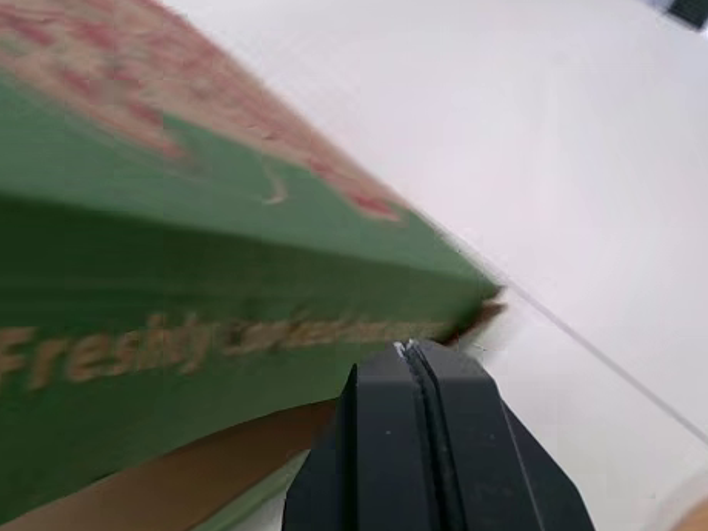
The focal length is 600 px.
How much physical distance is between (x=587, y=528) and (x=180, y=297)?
6.7 centimetres

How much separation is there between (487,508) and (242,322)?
0.215 ft

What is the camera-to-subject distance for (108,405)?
10.0 centimetres

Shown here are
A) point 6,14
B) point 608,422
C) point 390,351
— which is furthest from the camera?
point 608,422

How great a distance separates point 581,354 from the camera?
11.09 inches

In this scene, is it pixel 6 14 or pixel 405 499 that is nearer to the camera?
pixel 405 499

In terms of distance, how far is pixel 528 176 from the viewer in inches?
14.04

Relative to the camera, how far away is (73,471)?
10.3cm

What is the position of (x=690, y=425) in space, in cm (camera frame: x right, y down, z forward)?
(15.3, 7.3, 26.7)

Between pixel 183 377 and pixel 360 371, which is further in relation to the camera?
pixel 183 377

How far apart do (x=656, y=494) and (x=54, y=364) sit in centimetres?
24.5

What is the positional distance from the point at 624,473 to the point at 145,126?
23.2 cm

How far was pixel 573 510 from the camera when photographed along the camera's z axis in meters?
0.06

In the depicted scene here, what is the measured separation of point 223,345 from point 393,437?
5.6 centimetres

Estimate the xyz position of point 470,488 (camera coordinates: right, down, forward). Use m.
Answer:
(0.012, 0.023, 0.062)

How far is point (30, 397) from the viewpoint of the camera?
0.09 meters

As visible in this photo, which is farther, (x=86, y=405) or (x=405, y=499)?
(x=86, y=405)

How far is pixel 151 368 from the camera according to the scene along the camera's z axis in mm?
102

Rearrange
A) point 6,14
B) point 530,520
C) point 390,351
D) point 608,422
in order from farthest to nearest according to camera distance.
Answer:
point 608,422, point 6,14, point 390,351, point 530,520

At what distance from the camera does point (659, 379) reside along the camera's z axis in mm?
280

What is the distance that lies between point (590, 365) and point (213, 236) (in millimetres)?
231

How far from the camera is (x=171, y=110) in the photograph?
13.3 centimetres

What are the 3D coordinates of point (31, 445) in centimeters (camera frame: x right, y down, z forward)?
(-4.9, 2.8, 9.1)
